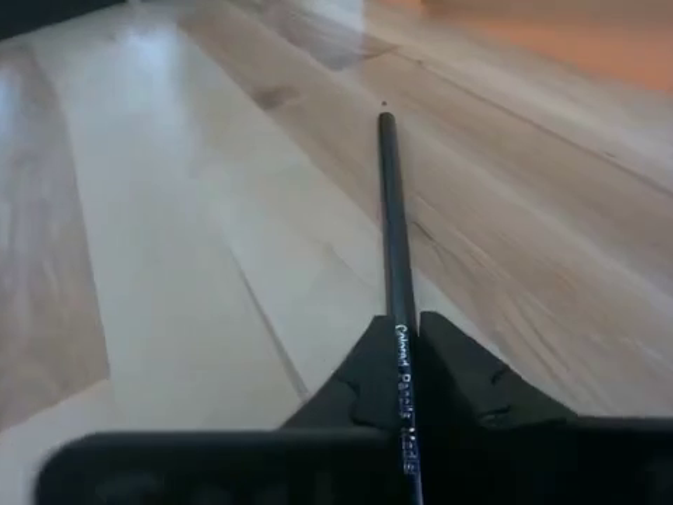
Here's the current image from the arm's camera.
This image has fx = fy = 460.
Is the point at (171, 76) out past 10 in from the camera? No.
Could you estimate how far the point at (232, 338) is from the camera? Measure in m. Around 0.096 m.
